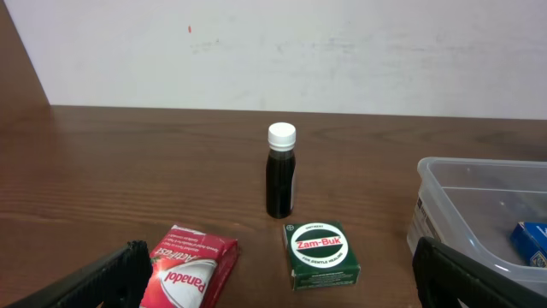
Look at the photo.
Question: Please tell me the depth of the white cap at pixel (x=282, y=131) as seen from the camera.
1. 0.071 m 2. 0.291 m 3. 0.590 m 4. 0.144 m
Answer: 2

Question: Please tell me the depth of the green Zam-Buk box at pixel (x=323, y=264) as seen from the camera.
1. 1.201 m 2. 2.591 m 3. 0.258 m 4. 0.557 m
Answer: 3

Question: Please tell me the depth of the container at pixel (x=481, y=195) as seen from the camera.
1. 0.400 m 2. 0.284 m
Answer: 2

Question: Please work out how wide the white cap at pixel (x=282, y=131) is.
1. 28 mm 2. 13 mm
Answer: 1

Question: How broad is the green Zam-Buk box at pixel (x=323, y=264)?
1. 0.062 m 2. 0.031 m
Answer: 1

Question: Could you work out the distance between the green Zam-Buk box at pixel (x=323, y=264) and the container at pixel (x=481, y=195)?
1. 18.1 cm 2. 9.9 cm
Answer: 1

